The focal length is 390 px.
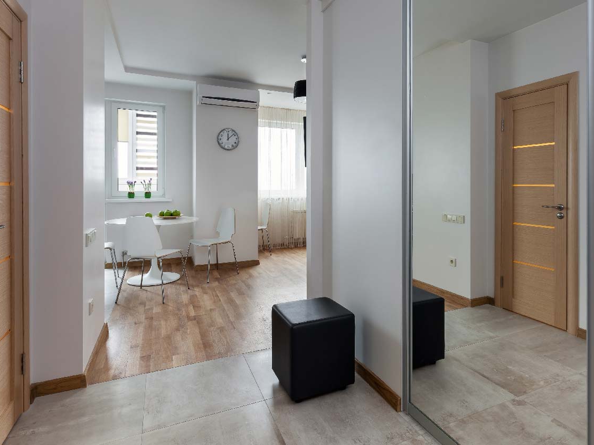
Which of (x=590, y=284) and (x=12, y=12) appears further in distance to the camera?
(x=12, y=12)

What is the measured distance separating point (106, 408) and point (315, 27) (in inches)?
107

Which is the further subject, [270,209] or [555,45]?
[270,209]

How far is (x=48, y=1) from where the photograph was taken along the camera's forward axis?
2257 mm

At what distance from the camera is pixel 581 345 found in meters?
1.12

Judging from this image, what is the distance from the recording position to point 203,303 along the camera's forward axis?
411cm

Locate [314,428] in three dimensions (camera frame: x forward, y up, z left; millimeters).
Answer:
(1905, -1001, -90)

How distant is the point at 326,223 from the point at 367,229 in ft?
1.78

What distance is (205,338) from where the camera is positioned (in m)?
3.14

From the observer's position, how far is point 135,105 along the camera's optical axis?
20.2 feet

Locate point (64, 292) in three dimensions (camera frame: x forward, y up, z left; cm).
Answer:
(232, -40, 129)

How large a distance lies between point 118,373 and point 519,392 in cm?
230

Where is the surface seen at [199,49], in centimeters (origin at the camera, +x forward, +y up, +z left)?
(451, 194, 107)

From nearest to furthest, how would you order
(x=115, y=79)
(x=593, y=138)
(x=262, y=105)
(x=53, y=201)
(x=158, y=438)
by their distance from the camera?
1. (x=593, y=138)
2. (x=158, y=438)
3. (x=53, y=201)
4. (x=115, y=79)
5. (x=262, y=105)

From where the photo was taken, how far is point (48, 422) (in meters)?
2.07

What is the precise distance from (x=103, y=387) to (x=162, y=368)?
35 cm

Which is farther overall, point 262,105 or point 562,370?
point 262,105

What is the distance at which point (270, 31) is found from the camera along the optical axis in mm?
3944

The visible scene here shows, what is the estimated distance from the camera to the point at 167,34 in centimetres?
409

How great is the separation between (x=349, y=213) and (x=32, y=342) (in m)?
1.94

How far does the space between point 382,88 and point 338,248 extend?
3.59 ft

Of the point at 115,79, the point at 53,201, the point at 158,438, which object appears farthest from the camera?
the point at 115,79

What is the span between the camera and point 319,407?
208 centimetres
